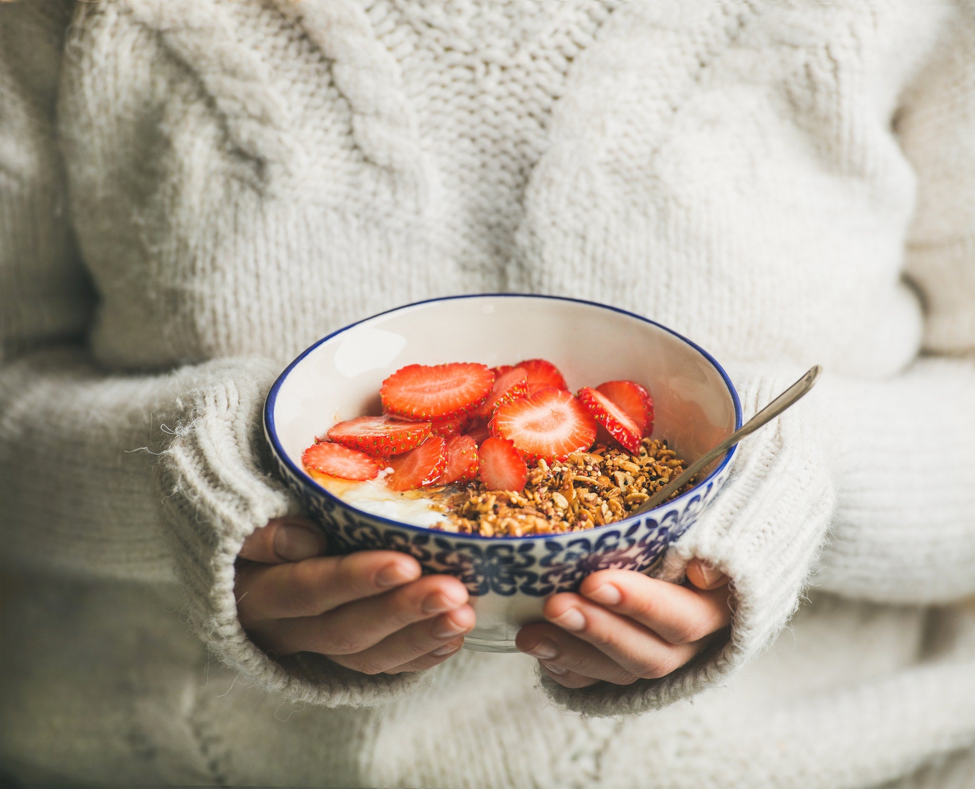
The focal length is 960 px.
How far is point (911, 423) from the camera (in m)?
0.398
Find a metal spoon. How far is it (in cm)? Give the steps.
Pixel: (735, 437)
Endpoints: (630, 515), (821, 370)
Span in pixels = √((821 − 630)² + (515 − 370)²) = 240 px
Actual span ≈ 7.0 cm
Distance = focal length × actual span / span in pixels = 960 × 7.0 / 240 = 28.0 cm
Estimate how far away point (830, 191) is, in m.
0.401
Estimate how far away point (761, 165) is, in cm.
39.0
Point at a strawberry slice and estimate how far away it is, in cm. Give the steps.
Pixel: (436, 390)
Endpoints: (380, 397), (493, 383)
Span in pixels = √((493 − 380)² + (397 − 383)²) = 114 px
Actual span ≈ 3.9 cm
Distance = focal length × actual span / span in pixels = 960 × 3.9 / 114 = 32.8 cm
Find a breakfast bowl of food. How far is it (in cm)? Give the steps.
Pixel: (502, 442)
Endpoints: (268, 438), (732, 449)
Span in pixels = √((732 − 268)² + (449 − 438)²) = 464 px
Actual span ≈ 15.4 cm
Distance = focal length × actual span / span in pixels = 960 × 15.4 / 464 = 31.9 cm
